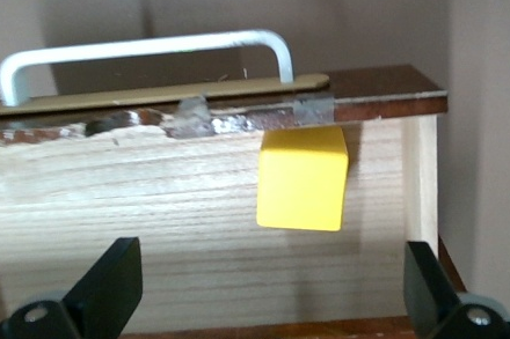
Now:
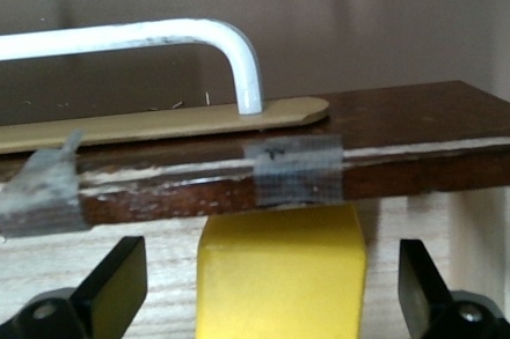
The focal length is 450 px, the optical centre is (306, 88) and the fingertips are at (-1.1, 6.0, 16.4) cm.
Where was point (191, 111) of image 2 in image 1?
[253, 81]
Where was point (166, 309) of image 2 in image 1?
[230, 201]
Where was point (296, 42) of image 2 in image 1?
[308, 33]
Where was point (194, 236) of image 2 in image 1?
[249, 155]
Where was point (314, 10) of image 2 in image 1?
[321, 11]
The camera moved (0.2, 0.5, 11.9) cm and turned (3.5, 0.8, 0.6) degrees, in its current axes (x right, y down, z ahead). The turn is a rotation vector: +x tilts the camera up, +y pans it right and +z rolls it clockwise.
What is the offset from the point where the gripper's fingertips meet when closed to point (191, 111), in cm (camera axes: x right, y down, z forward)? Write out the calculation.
Match in image 1: (253, 81)
Lens distortion: small
With the camera's turn undone = (253, 81) rotated by (-3.5, -0.8, -0.6) degrees = (247, 109)
Parallax in x = 247 - 191 = 56 px
Pixels from centre = 247 - 306 = -59 px
Depth = (focal length * move right - pixels from centre * move ahead) / parallax = (450 * 0.2 - (-59) * 11.9) / 56 = (90 - (-702.1)) / 56 = 792.1 / 56 = 14.1 cm
Right of the camera = (x - centre x) * depth / focal length = (191 - 306) * 14.1 / 450 = -3.6 cm
Down from the camera = (y - centre y) * depth / focal length = (111 - 88) * 14.1 / 450 = 0.7 cm
From the fingertips = (right, down, depth) - fingertips = (-3.6, 0.7, 14.1) - (-1.1, 6.0, 16.4) = (-2.5, -5.3, -2.3) cm
Would closing now pinch that exact spot? no
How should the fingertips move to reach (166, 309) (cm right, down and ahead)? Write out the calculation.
Match in image 1: (230, 201)
Lens distortion: small
With the camera's turn undone = (230, 201) rotated by (-3.5, -0.8, -0.6) degrees = (223, 232)
Parallax in y = 232 - 309 = -77 px
Pixels from centre = 232 - 88 = 144 px
Depth = (focal length * move down - pixels from centre * move ahead) / parallax = (450 * 0.5 - 144 * 11.9) / (-77) = (225 - 1713.6) / (-77) = -1488.6 / (-77) = 19.3 cm
Right of the camera = (x - centre x) * depth / focal length = (166 - 306) * 19.3 / 450 = -6.0 cm
Down from the camera = (y - centre y) * depth / focal length = (309 - 88) * 19.3 / 450 = 9.5 cm
From the fingertips = (right, down, depth) - fingertips = (-6.0, 9.5, 19.3) - (-1.1, 6.0, 16.4) = (-4.9, 3.5, 2.9) cm
Would closing now pinch that exact spot? no
